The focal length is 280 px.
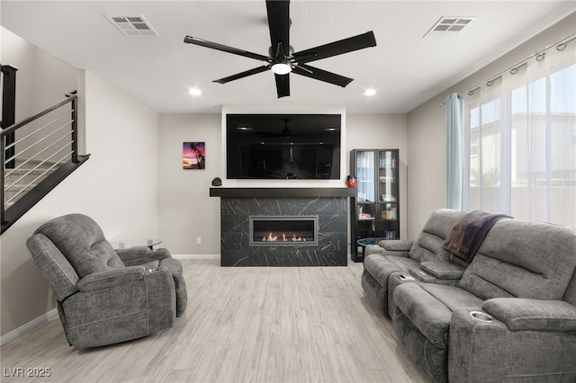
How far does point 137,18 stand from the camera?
2.32 meters

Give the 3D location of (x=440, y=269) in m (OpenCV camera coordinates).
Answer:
(1.36, 0.69, 2.51)

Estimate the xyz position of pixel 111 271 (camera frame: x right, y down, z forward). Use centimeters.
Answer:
(-144, 65, 229)

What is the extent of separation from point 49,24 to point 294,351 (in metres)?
3.40

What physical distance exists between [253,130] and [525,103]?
3484 millimetres

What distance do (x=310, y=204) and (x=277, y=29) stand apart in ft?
10.3

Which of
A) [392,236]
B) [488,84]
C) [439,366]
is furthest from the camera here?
[392,236]

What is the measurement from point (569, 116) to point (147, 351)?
3756 millimetres

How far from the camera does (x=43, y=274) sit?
213 centimetres

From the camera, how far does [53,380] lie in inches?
74.7

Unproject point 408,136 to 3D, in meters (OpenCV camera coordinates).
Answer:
(2.26, -1.04, 5.30)

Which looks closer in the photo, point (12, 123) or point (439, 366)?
point (439, 366)

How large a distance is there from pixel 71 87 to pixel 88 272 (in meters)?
3.13

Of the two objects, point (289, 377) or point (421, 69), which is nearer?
point (289, 377)

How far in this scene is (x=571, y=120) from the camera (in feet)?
7.05

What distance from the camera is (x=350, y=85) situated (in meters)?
3.88

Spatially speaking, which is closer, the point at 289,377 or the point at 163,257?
the point at 289,377

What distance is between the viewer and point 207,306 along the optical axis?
3.10 meters

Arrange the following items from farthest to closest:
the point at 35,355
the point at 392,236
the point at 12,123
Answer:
1. the point at 392,236
2. the point at 12,123
3. the point at 35,355

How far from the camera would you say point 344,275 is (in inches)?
165

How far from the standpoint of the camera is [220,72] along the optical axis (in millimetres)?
3377

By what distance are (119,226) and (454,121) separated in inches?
182

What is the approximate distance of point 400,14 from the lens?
2.26 m
